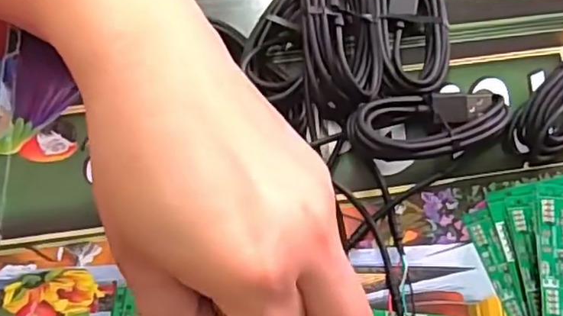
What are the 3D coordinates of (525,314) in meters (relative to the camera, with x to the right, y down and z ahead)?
(0.101, 0.065, 0.243)

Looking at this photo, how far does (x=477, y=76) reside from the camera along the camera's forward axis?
276mm

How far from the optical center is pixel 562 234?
22.0cm

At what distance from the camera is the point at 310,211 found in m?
0.20

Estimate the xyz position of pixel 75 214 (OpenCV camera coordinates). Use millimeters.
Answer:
(-92, 25, 268)

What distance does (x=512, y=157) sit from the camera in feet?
0.86

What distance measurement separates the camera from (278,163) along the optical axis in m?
0.20

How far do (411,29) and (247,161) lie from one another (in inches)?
5.15

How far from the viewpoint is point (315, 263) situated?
0.20 m

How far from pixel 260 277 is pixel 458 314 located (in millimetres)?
107

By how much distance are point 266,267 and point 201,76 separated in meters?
0.07

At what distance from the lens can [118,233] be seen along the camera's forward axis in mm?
198

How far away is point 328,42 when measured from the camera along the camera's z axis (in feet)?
0.82

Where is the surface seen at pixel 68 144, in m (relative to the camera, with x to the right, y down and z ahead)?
(-0.099, -0.007, 0.280)

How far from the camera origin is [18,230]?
0.876ft

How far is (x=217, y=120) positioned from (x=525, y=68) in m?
0.16
